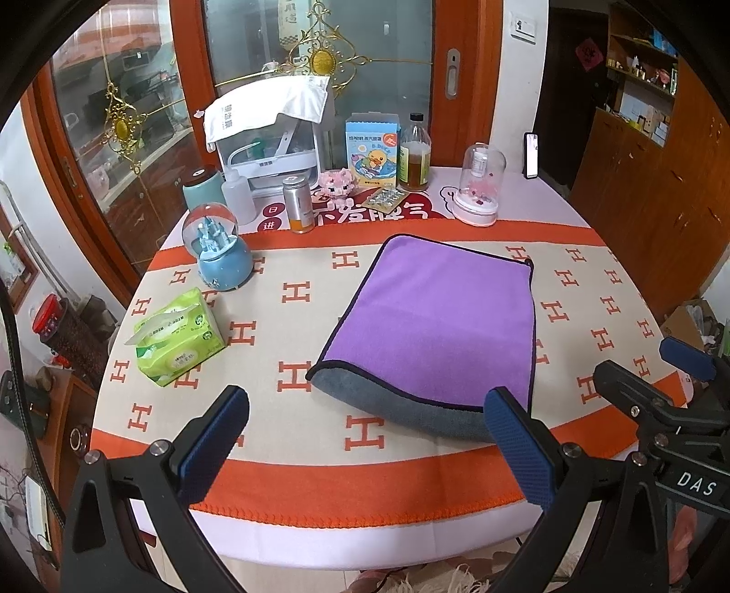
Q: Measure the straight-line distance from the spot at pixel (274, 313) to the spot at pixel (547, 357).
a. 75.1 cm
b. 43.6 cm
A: b
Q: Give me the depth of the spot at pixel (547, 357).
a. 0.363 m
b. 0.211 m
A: a
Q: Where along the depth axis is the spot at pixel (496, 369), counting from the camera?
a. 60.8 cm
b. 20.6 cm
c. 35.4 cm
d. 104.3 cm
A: c
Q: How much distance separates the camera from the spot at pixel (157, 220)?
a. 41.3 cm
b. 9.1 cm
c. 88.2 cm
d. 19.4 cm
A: c
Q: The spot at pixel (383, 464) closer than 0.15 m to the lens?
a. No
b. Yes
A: a
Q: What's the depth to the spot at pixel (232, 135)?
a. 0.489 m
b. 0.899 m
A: a
